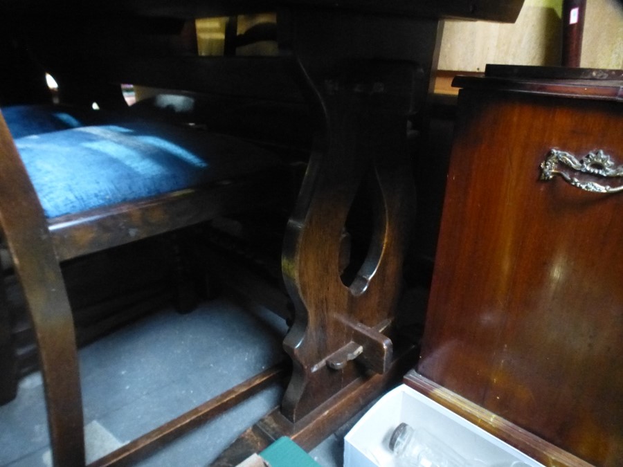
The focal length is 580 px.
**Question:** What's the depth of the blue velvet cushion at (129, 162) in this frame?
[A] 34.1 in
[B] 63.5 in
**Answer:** A

